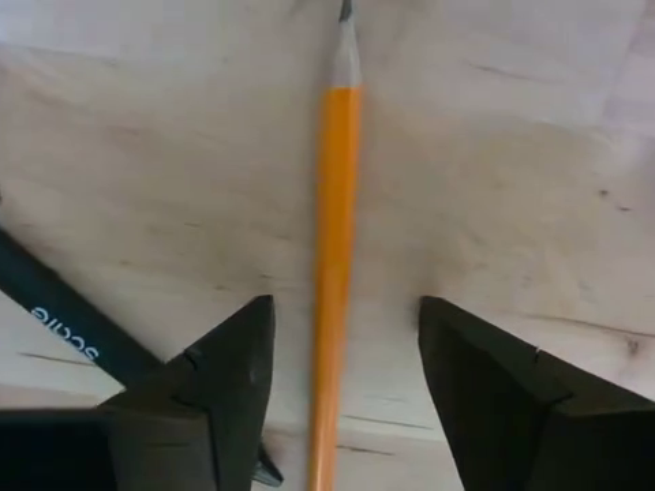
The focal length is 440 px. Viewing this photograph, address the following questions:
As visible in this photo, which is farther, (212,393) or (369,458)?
(369,458)

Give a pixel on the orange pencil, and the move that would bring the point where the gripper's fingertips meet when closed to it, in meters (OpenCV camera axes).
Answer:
[336,205], offset (-0.005, -0.026, -0.017)

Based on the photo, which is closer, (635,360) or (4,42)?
(4,42)

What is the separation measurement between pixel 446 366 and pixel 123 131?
8.1 centimetres

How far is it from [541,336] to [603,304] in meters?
0.016

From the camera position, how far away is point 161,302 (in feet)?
0.353

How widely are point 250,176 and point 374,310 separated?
43mm

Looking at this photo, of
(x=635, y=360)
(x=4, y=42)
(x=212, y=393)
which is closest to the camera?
(x=212, y=393)

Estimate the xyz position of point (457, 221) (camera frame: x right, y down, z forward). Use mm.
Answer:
(28, -5, 97)

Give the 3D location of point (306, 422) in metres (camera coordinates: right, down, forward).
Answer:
(-0.006, 0.049, 0.124)

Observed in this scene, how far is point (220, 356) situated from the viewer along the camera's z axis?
72 mm

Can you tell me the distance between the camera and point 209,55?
8.2 cm

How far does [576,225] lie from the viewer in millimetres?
97

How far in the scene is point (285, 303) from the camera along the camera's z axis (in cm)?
10.7

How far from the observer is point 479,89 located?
8.5cm

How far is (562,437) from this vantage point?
58mm

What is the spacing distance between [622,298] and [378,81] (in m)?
0.076

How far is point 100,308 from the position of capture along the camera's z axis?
4.26 inches
